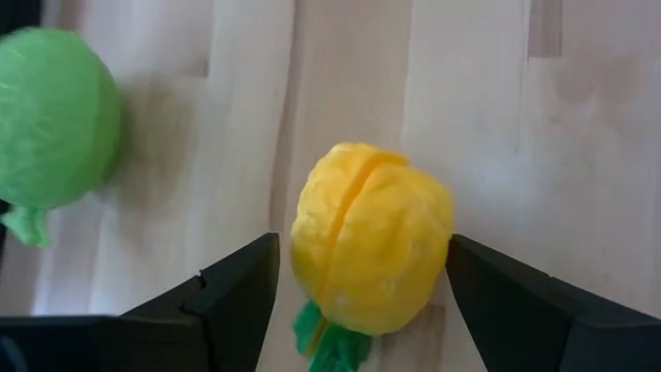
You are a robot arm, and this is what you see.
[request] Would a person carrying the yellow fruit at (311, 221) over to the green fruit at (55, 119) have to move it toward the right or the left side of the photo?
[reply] left
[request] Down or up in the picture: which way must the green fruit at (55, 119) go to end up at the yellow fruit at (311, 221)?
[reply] down
